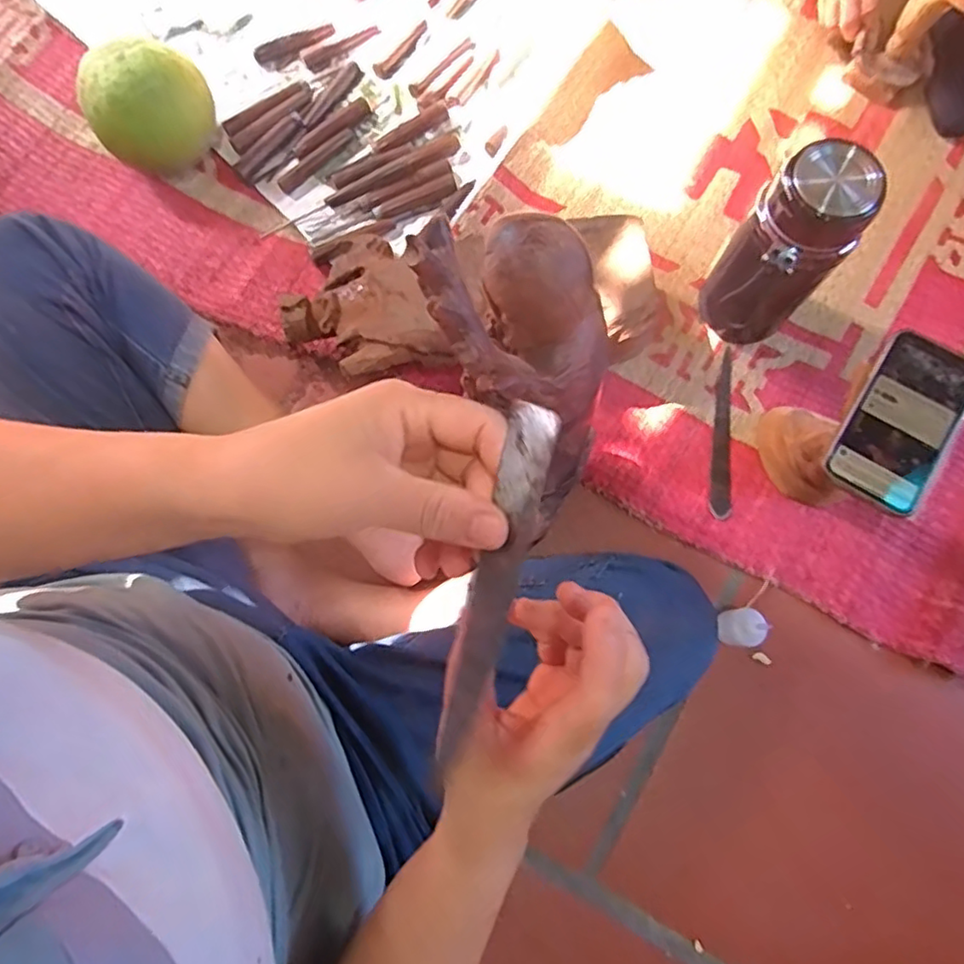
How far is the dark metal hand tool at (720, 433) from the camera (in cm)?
68.8
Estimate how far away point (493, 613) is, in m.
0.244
